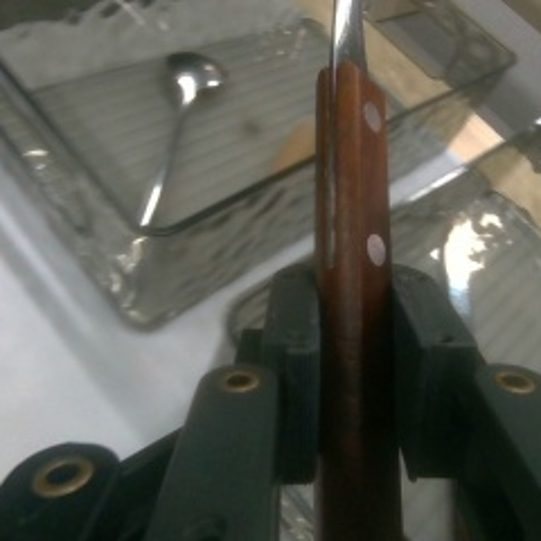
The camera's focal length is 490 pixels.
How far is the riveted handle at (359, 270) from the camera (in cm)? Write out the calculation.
Actual size ≈ 1.2 cm
Endpoints: (319, 271), (391, 270)
Size in pixels = √((391 − 319)² + (271 − 270)²) = 72 px
Depth = focal length × actual size ÷ size in pixels = 490 × 1.2 ÷ 72 = 8.2 cm
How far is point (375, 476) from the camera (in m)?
0.07
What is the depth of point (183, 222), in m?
0.15
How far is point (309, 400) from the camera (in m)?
0.07
